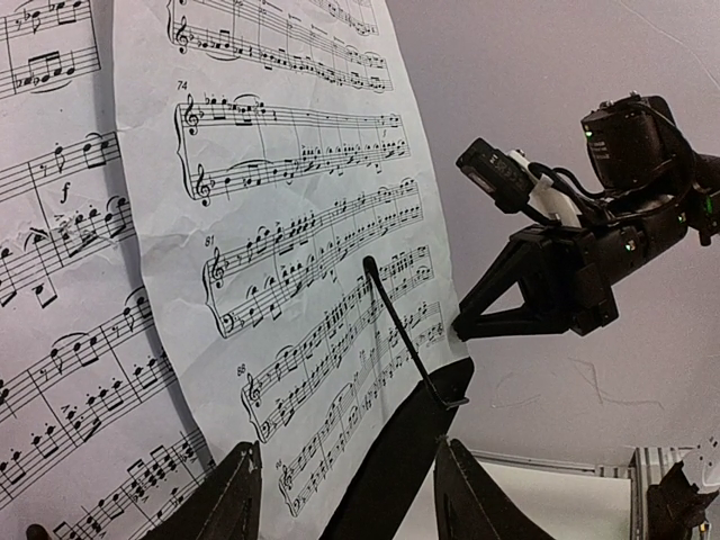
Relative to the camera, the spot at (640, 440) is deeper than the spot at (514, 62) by 0.07 meters.
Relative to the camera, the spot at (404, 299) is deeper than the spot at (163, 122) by 0.13 meters.
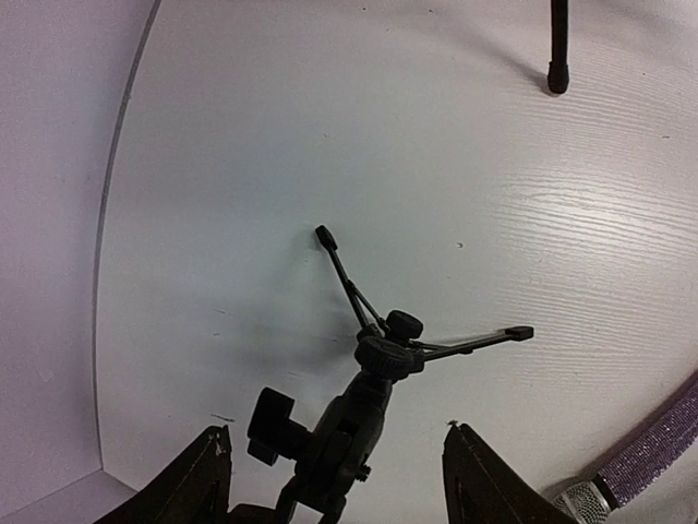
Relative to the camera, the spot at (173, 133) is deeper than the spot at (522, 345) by 0.09 meters.
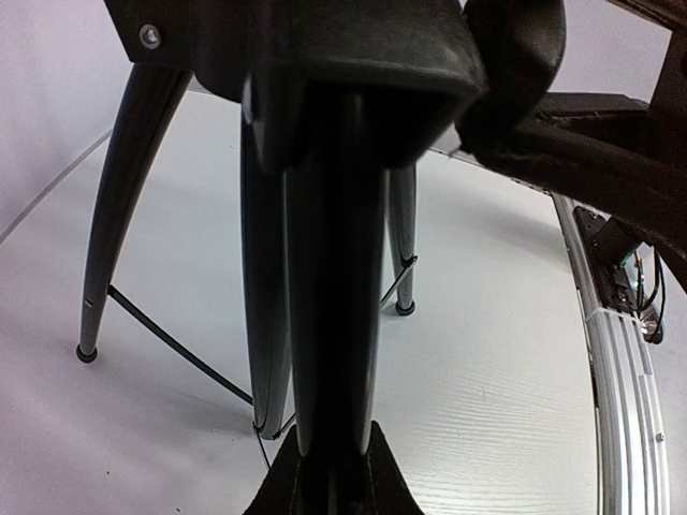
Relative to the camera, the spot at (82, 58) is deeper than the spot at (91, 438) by 0.16 meters.
